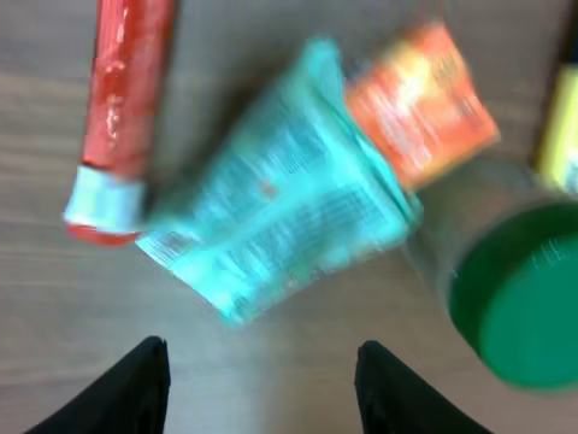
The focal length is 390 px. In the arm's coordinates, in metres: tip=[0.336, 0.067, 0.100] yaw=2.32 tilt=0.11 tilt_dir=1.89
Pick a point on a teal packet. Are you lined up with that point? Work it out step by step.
Teal packet: at (295, 205)
Going straight down, the gripper lands at: (249, 220)
Offset right in the picture ≈ 0.017 m
Offset up in the picture ≈ 0.010 m
Picture right, in the arm's axes = (cos(yaw), sin(yaw)) = (cos(2.32), sin(2.32)) = (-0.681, 0.732)
Picture up, in the arm's axes = (-sin(yaw), cos(yaw)) = (-0.732, -0.681)
Move = offset right × picture right + offset up × picture up = 0.017 × (-0.681, 0.732) + 0.010 × (-0.732, -0.681) = (-0.019, 0.006) m
New position = tip + move = (0.336, 0.067) + (-0.019, 0.006) = (0.317, 0.073) m
Distance to move = √((-0.019)² + 0.006²) = 0.01992 m
Lined up (within 0.02 m)? 0.01992 < 0.02, so yes
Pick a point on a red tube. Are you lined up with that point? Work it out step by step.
Red tube: at (102, 215)
Going straight down, the gripper lands at: (249, 220)
Offset right in the picture ≈ -0.060 m
Offset up in the picture ≈ 0.000 m
Picture right, in the arm's axes = (cos(yaw), sin(yaw)) = (cos(2.32), sin(2.32)) = (-0.681, 0.732)
Picture up, in the arm's axes = (-sin(yaw), cos(yaw)) = (-0.732, -0.681)
Move = offset right × picture right + offset up × picture up = -0.060 × (-0.681, 0.732) + 0.000 × (-0.732, -0.681) = (0.041, -0.044) m
New position = tip + move = (0.336, 0.067) + (0.041, -0.044) = (0.377, 0.023) m
Distance to move = √(0.041² + (-0.044)²) = 0.060 m
Lined up (within 0.02 m)? 0.060 ≥ 0.02, so no
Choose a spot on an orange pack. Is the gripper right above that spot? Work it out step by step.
Orange pack: at (420, 115)
Going straight down, the gripper lands at: (249, 220)
Offset right in the picture ≈ 0.068 m
Offset up in the picture ≈ 0.041 m
Picture right, in the arm's axes = (cos(yaw), sin(yaw)) = (cos(2.32), sin(2.32)) = (-0.681, 0.732)
Picture up, in the arm's axes = (-sin(yaw), cos(yaw)) = (-0.732, -0.681)
Move = offset right × picture right + offset up × picture up = 0.068 × (-0.681, 0.732) + 0.041 × (-0.732, -0.681) = (-0.076, 0.022) m
New position = tip + move = (0.336, 0.067) + (-0.076, 0.022) = (0.260, 0.089) m
Distance to move = √((-0.076)² + 0.022²) = 0.079 m
Lined up (within 0.02 m)? 0.079 ≥ 0.02, so no
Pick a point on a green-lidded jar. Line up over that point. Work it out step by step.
Green-lidded jar: at (532, 261)
Going straight down, the gripper lands at: (249, 220)
Offset right in the picture ≈ 0.090 m
Offset up in the picture ≈ 0.004 m
Picture right, in the arm's axes = (cos(yaw), sin(yaw)) = (cos(2.32), sin(2.32)) = (-0.681, 0.732)
Picture up, in the arm's axes = (-sin(yaw), cos(yaw)) = (-0.732, -0.681)
Move = offset right × picture right + offset up × picture up = 0.090 × (-0.681, 0.732) + 0.004 × (-0.732, -0.681) = (-0.064, 0.063) m
New position = tip + move = (0.336, 0.067) + (-0.064, 0.063) = (0.272, 0.130) m
Distance to move = √((-0.064)² + 0.063²) = 0.090 m
Lined up before moving (within 0.02 m)? 0.090 ≥ 0.02, so no
